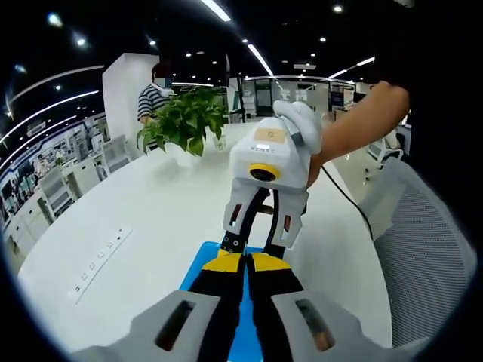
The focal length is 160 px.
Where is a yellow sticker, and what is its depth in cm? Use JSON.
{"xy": [274, 135], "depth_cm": 12.4}
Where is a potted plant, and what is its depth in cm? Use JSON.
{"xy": [179, 124], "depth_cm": 52.7}
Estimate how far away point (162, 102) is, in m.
1.154
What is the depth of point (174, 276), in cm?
22.9
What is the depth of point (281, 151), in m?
0.117
